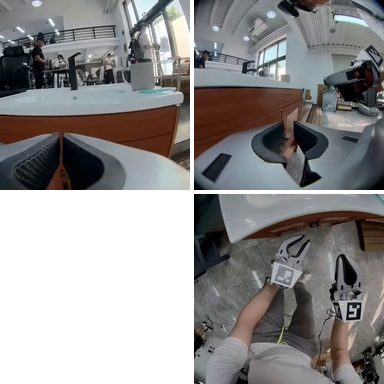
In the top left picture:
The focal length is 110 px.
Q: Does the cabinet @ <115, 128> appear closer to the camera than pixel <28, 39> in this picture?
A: Yes
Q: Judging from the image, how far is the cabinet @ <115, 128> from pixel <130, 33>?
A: Somewhere around 6.22 m.
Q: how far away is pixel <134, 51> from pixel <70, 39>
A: About 5.43 m, straight-line.
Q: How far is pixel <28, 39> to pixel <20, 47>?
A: 6.53 m or so.
